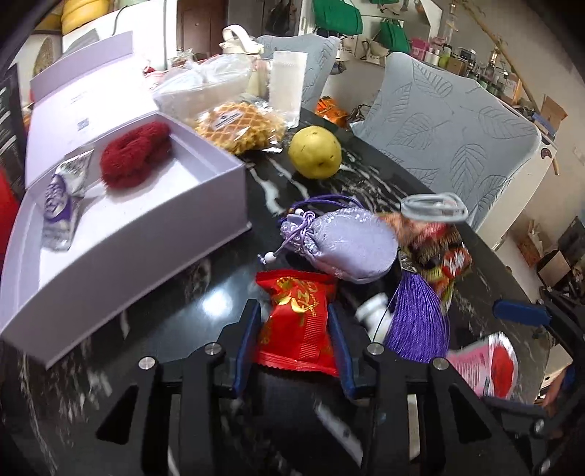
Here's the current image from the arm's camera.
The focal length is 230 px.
Question: In this image, which is closer: pixel (x=329, y=308) or pixel (x=161, y=378)? Answer in a sentence.
Answer: Looking at pixel (x=329, y=308) and pixel (x=161, y=378), the camera sits closer to pixel (x=161, y=378).

Question: how much deeper in the frame is the lilac sachet near (x=347, y=245) than the red snack packet near (x=297, y=322)
Answer in a sentence.
Answer: Depth-wise, the lilac sachet near (x=347, y=245) exceeds the red snack packet near (x=297, y=322) by 24 mm.

Question: does the camera sit more than 60 mm from the open white box near (x=234, y=183)
Answer: yes

Question: I need to know which of the black marble tabletop near (x=205, y=293) and pixel (x=164, y=365) is farther from the camera. Answer in a sentence.
Answer: Comparing how far the black marble tabletop near (x=205, y=293) and pixel (x=164, y=365) are from the camera, the farther is the black marble tabletop near (x=205, y=293).

Question: What distance is pixel (x=397, y=87) from the camera at? Answer in a sentence.
Answer: Pixel (x=397, y=87) appears at a camera distance of 423 mm.

Question: Compute the depth of pixel (x=378, y=294) in camera coordinates. Answer in a sentence.
Answer: Relative to the camera, pixel (x=378, y=294) sits at a depth of 150 mm.

Question: Give me the depth of pixel (x=410, y=232). Answer in a sentence.
Answer: The camera sees pixel (x=410, y=232) at a depth of 140 mm.

Question: please estimate depth for pixel (x=350, y=209)
Answer in a sentence.
Answer: The distance from the camera to pixel (x=350, y=209) is 139 mm.

